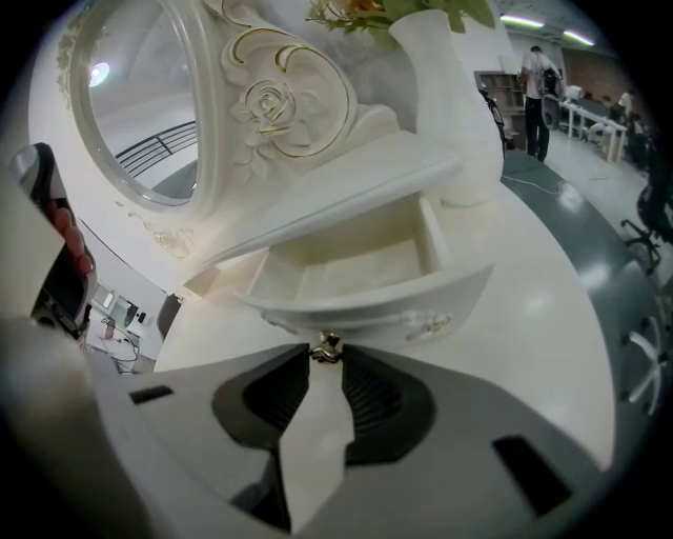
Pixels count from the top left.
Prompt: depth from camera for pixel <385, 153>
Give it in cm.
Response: Estimated at 12.0 centimeters.

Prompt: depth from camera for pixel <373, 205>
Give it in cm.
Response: Estimated at 9.5 centimeters.

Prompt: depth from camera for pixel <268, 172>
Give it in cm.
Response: Estimated at 21.0 centimeters.

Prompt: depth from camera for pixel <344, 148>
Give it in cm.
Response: Estimated at 17.5 centimeters.

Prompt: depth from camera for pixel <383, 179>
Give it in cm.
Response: Estimated at 9.1 centimeters.

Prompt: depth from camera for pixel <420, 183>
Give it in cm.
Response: Estimated at 8.2 centimeters.

